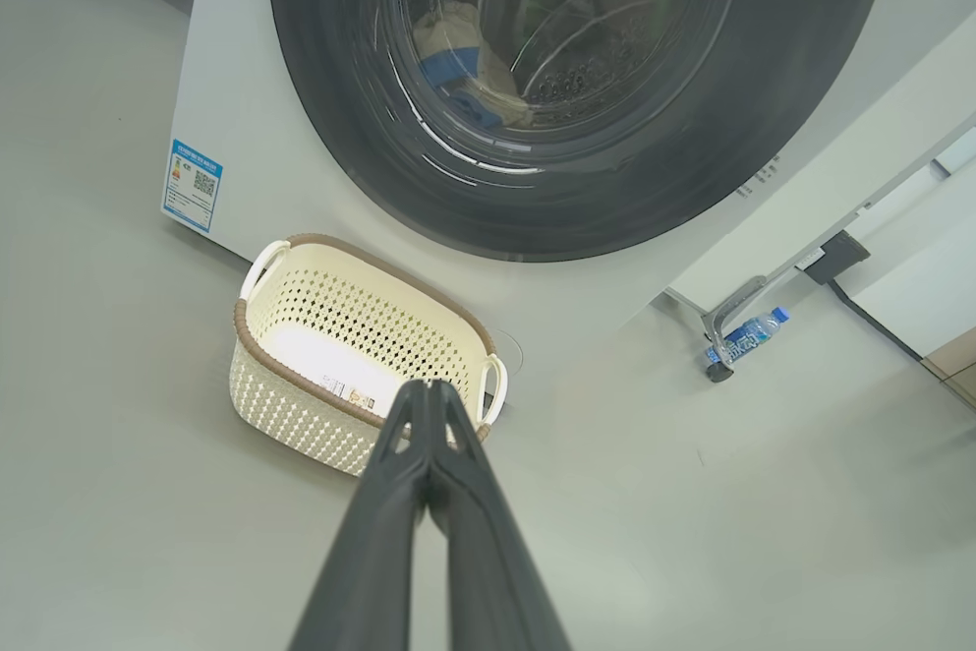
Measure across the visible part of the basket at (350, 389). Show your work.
True size ≈ 26.1 cm
Edges: (316, 458), (407, 274)
Apparent size = √((407 − 316)² + (458 − 274)²) = 205 px
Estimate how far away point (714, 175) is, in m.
0.44
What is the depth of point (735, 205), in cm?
49.0
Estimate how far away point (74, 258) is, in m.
0.58
